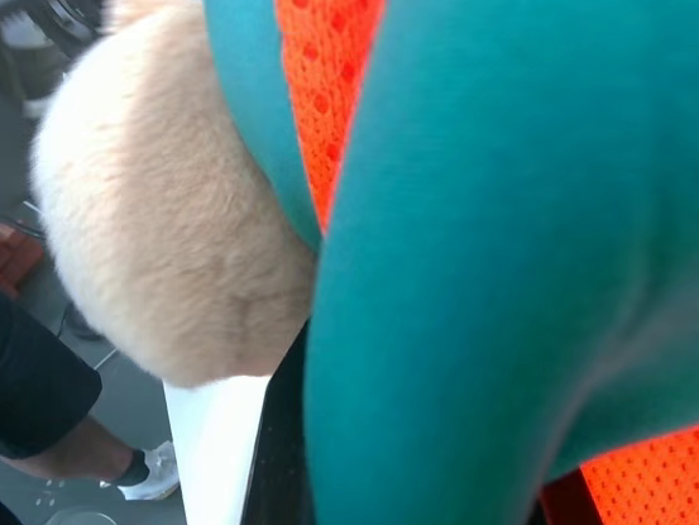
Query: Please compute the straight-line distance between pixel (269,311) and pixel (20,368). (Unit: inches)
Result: 27.2 in.
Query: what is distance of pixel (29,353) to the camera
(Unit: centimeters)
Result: 63.8 cm.
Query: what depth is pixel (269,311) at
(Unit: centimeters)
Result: 8.0 cm.
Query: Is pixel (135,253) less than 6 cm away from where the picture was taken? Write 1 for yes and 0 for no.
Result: 0
